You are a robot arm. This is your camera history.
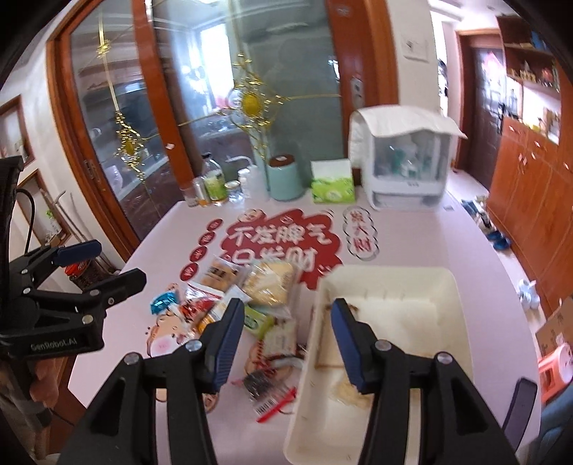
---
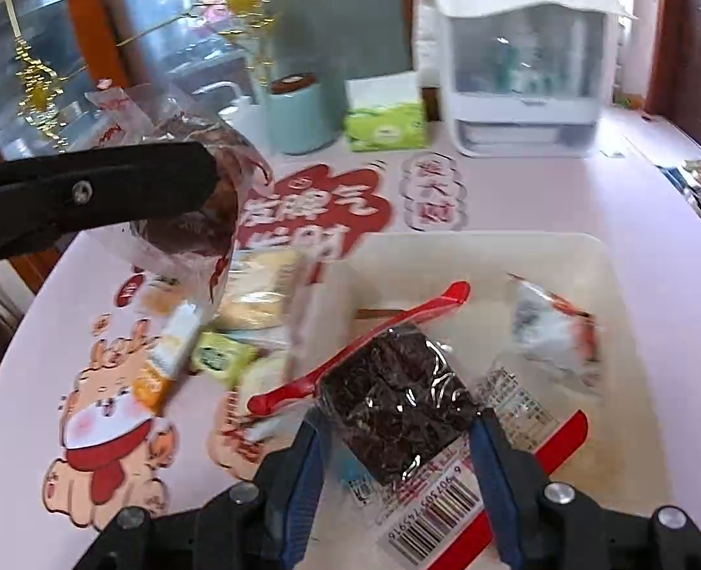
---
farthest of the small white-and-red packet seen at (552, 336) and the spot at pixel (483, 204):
the spot at pixel (483, 204)
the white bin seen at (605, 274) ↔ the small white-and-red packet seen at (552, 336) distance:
7.6 cm
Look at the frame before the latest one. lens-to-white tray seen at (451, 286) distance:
29.8 cm
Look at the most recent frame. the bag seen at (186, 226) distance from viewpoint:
11.4 cm
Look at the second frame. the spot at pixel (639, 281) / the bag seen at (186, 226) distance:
44.4 cm
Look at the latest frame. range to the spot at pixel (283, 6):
59.5 cm
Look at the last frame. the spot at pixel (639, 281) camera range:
35.6 cm
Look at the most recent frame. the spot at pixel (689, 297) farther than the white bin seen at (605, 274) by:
4.3 cm
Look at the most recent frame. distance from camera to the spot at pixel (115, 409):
37.7 cm
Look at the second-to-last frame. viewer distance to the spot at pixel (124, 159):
80.1 cm
